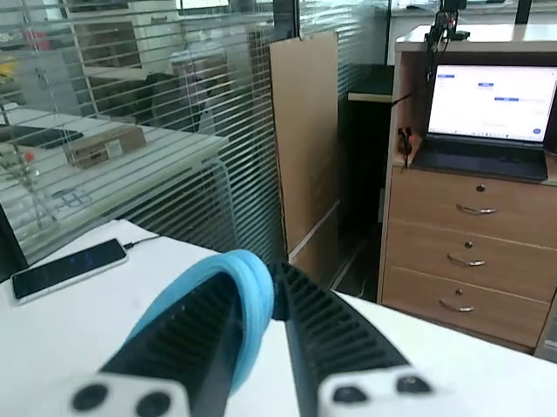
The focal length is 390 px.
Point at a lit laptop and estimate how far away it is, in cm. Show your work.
Location: (491, 112)
Edges: (479, 173), (490, 66)
Apparent size = sqrt((490 - 479)**2 + (173 - 66)**2) = 108 px
Physical size ~ 31.4 cm
Distance from the camera = focal length * physical size / apparent size = 390 * 31.4 / 108 = 113.4 cm
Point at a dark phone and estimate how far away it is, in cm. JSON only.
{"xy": [70, 266], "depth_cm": 63.9}
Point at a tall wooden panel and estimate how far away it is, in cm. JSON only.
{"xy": [305, 140], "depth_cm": 133.2}
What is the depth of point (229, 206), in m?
1.120
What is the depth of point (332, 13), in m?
1.364
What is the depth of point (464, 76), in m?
1.156
